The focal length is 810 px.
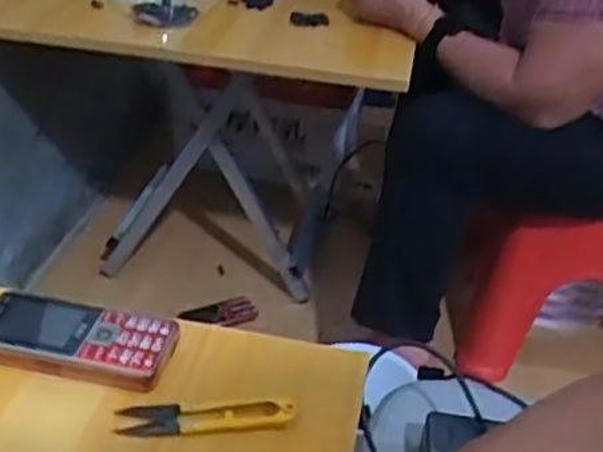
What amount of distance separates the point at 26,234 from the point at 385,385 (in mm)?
715

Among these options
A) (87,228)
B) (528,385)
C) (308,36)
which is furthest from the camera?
(87,228)

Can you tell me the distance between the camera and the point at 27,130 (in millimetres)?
1364

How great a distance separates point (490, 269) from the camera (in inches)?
47.00

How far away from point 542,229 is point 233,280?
61.5 centimetres

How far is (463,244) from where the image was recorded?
1153 mm

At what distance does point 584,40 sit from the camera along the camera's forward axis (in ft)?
3.01

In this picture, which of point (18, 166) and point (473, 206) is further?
point (18, 166)

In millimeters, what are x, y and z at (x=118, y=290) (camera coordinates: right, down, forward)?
(-345, 122, 1521)

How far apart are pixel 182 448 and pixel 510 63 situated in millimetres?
776

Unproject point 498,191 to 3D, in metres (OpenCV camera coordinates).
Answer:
(0.259, -0.045, 1.083)

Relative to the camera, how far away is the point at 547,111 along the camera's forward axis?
99.8 centimetres

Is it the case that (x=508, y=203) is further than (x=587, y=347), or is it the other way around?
(x=587, y=347)

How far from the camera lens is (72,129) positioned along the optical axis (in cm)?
149.2

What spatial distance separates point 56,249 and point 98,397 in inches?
41.84

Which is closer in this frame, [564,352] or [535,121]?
[535,121]

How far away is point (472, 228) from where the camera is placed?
1125mm

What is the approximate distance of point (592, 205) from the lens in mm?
1115

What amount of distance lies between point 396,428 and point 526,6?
1.913ft

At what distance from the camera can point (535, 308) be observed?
1257mm

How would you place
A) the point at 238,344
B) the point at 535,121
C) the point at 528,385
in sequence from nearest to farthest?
the point at 238,344 → the point at 535,121 → the point at 528,385

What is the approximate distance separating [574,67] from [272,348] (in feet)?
1.92

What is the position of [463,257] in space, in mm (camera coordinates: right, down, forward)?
(232, 45, 1177)
